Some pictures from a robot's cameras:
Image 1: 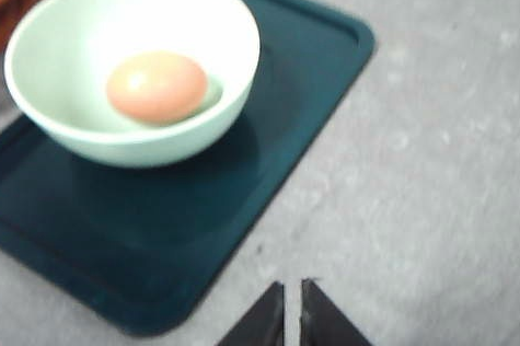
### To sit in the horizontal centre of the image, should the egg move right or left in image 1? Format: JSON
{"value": "right"}

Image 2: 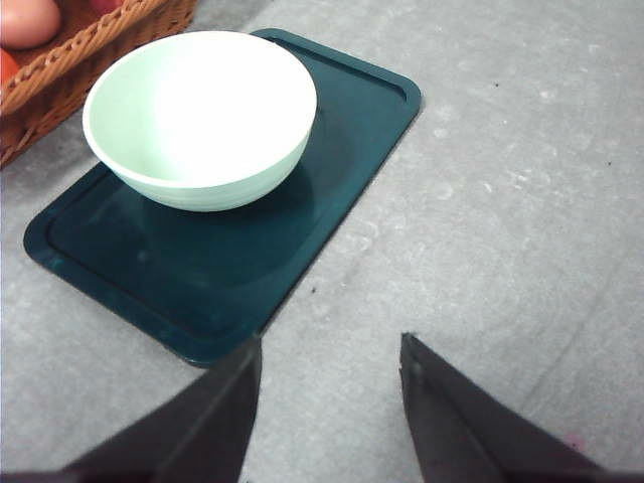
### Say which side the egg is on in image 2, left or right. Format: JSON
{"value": "left"}

